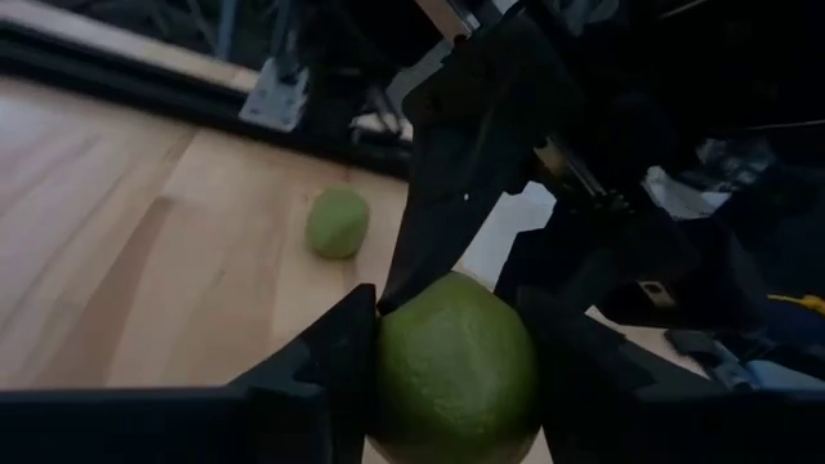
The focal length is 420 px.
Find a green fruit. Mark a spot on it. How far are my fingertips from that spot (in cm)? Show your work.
Where the fingertips would meet: at (454, 308), depth: about 11.0 cm
Green fruit: at (456, 373), depth: about 8.1 cm
Ahead = object depth - fingertip depth = 8.1 - 11.0 = -2.9 cm
Right of the fingertips: about -0.2 cm
Down from the fingertips: about 0.8 cm
Straight-line distance = sqrt(ahead^2 + right^2 + down^2) = sqrt((-2.9)^2 + (-0.2)^2 + 0.8^2) = 3.0 cm
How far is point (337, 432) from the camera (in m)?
0.065
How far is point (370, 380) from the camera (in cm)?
8.7
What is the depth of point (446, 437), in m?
0.078
